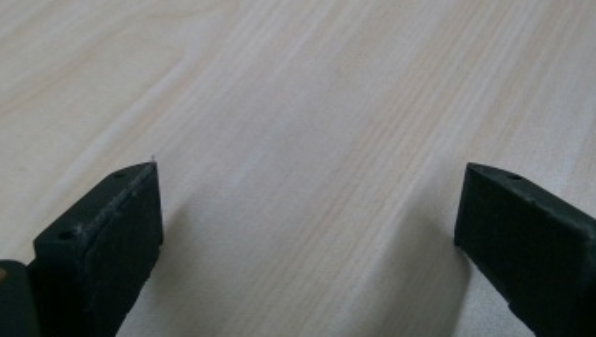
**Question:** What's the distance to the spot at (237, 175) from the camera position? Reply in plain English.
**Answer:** The camera sees the spot at (237, 175) at a depth of 0.112 metres.

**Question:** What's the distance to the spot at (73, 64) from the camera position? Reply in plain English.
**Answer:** The camera sees the spot at (73, 64) at a depth of 0.127 metres.

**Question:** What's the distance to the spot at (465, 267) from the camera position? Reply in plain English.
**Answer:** The camera sees the spot at (465, 267) at a depth of 0.104 metres.

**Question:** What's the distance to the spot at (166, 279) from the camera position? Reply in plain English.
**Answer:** The camera sees the spot at (166, 279) at a depth of 0.100 metres.

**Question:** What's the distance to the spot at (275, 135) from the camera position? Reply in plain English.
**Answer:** The camera sees the spot at (275, 135) at a depth of 0.118 metres.

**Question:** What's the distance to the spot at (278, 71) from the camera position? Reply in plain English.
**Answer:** The camera sees the spot at (278, 71) at a depth of 0.128 metres.

